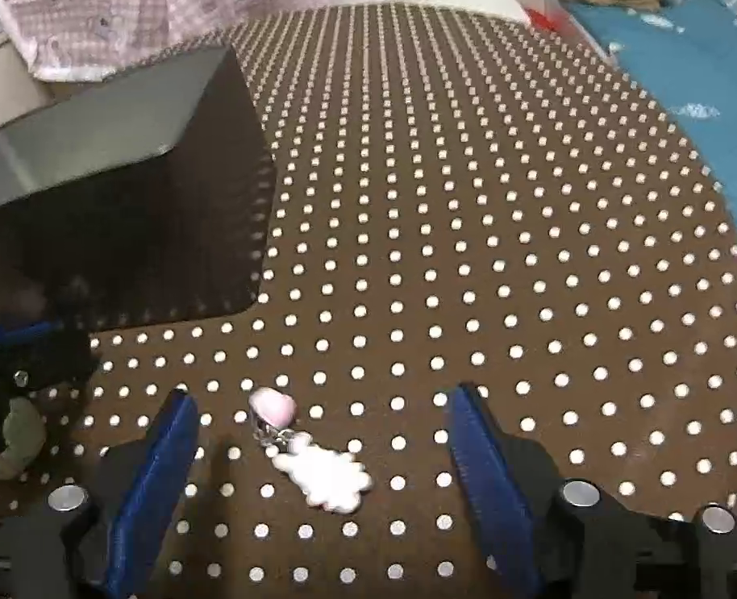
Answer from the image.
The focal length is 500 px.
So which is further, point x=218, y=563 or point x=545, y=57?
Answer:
point x=545, y=57
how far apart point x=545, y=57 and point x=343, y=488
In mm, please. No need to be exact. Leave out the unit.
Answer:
274
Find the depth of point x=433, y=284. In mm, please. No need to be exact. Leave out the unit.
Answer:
167
